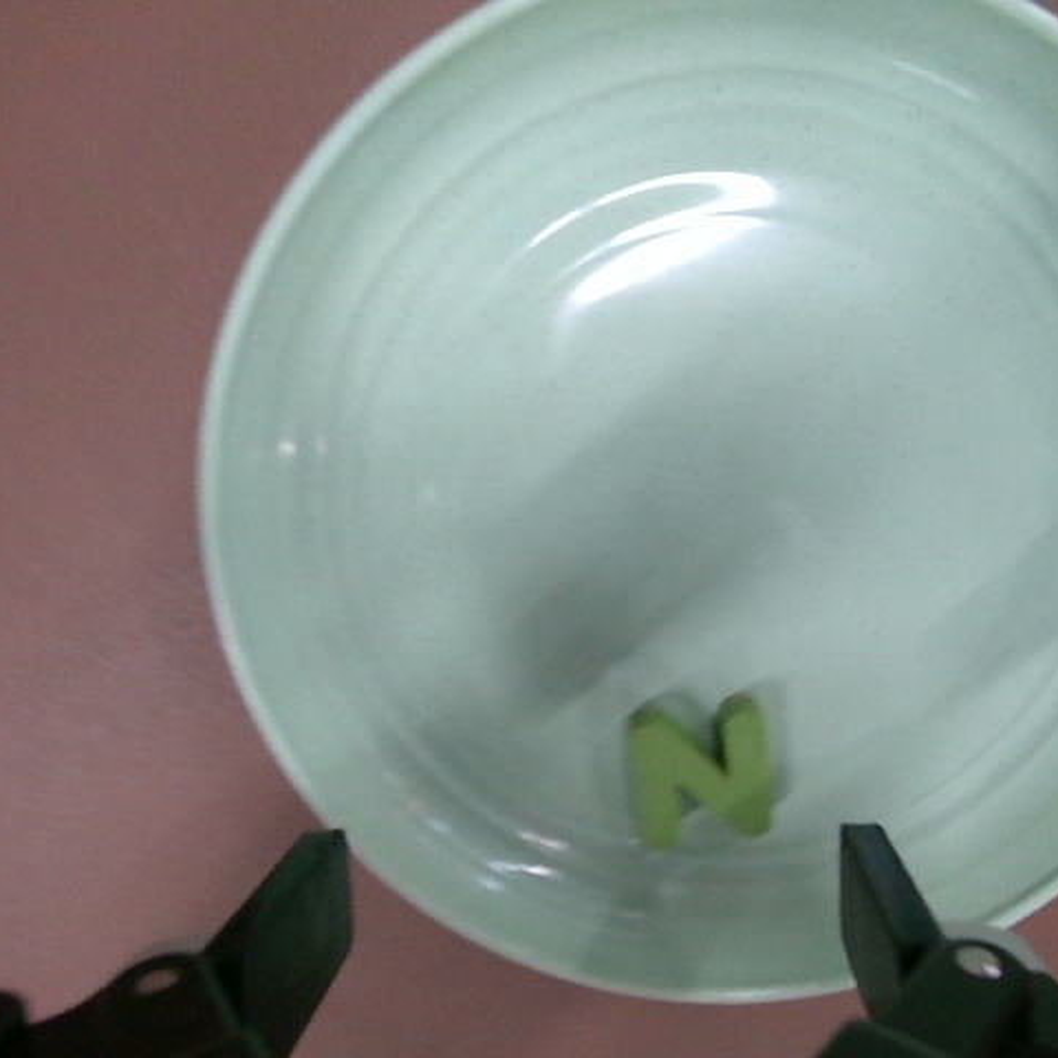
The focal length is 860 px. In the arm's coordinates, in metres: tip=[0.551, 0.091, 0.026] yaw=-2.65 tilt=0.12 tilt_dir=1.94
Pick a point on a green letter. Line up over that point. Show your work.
Green letter: pixel (673, 765)
Going straight down, the gripper lands at: (602, 775)
Error right in the picture ≈ 0.016 m
Error up in the picture ≈ 0.004 m
Picture right, in the arm's axes = (cos(yaw), sin(yaw)) = (cos(-2.65), sin(-2.65)) = (-0.882, -0.472)
Picture up, in the arm's axes = (-sin(yaw), cos(yaw)) = (0.472, -0.882)
Move = error right × picture right + error up × picture up = 0.016 × (-0.882, -0.472) + 0.004 × (0.472, -0.882) = (-0.012, -0.011) m
New position = tip + move = (0.551, 0.091) + (-0.012, -0.011) = (0.539, 0.080) m
Distance to move = √((-0.012)² + (-0.011)²) = 0.016 m
Lined up before moving (within 0.02 m)? 0.016 < 0.02, so yes
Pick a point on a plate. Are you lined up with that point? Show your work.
Plate: pixel (801, 358)
Going straight down, the gripper lands at: (602, 775)
Error right in the picture ≈ 0.042 m
Error up in the picture ≈ 0.090 m
Picture right, in the arm's axes = (cos(yaw), sin(yaw)) = (cos(-2.65), sin(-2.65)) = (-0.882, -0.472)
Picture up, in the arm's axes = (-sin(yaw), cos(yaw)) = (0.472, -0.882)
Move = error right × picture right + error up × picture up = 0.042 × (-0.882, -0.472) + 0.090 × (0.472, -0.882) = (0.005, -0.099) m
New position = tip + move = (0.551, 0.091) + (0.005, -0.099) = (0.556, -0.008) m
Distance to move = √(0.005² + (-0.099)²) = 0.099 m
Lined up (within 0.02 m)? 0.099 ≥ 0.02, so no
